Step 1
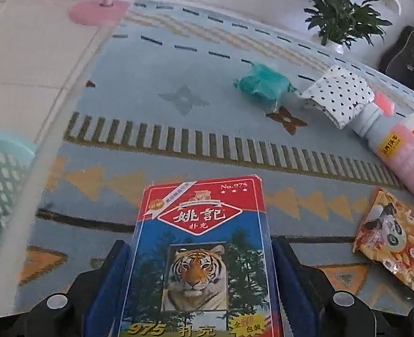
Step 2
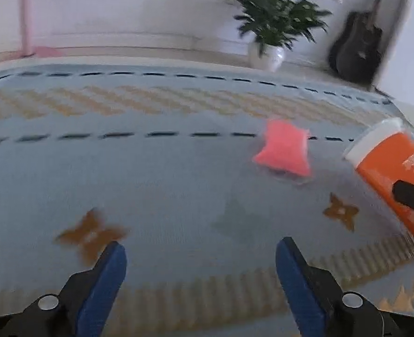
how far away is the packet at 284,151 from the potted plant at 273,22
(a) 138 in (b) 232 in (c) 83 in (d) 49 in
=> d
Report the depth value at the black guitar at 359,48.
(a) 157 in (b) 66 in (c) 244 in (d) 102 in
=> b
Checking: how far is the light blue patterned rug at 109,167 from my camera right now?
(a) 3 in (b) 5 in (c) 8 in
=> c
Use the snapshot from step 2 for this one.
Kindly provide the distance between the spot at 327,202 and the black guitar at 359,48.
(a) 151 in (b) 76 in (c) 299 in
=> b
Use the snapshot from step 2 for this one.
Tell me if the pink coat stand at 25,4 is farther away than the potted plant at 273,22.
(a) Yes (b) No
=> b
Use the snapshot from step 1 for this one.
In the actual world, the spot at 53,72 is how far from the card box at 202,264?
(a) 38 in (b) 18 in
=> a
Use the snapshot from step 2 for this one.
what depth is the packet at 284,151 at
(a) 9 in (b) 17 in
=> a
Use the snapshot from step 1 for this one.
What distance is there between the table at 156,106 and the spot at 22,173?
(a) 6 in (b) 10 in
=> b
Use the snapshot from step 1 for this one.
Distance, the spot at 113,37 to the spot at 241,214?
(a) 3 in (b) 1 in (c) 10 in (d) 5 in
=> c
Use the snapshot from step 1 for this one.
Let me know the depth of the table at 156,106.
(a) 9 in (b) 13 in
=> a
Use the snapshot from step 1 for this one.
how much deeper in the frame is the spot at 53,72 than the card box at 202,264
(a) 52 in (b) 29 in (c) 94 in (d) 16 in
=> b
